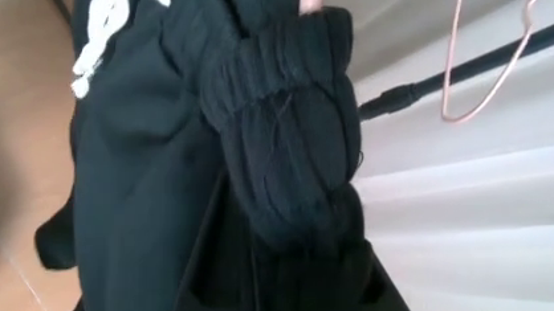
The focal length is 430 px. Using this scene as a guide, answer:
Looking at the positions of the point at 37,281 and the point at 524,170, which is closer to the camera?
the point at 524,170

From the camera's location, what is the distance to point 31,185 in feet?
3.454

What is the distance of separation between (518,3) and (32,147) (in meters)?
1.097

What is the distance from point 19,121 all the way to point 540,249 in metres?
1.239

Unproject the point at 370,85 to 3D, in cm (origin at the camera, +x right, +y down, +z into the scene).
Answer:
(19.8, -14.9, 95.1)

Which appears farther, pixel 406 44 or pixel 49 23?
pixel 49 23

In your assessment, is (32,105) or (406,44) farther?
(32,105)

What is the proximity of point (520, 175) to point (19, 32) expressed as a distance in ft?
4.065

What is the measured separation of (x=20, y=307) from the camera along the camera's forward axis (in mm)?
983

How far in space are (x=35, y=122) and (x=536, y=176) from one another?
1.155m

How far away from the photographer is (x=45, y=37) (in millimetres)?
1146

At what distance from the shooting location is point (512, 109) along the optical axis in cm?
78.1

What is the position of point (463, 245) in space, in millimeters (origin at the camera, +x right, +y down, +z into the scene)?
(422, 207, 993)

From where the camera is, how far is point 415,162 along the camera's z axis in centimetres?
98.0

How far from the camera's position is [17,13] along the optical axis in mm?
1120

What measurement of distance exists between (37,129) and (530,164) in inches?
44.60

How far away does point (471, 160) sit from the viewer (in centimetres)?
87.6

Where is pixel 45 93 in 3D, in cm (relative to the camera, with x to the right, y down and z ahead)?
(-63.1, -17.1, 111.8)

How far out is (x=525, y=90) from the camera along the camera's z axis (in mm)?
759

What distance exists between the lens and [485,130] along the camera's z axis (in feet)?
2.719

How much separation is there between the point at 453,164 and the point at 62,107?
990 mm
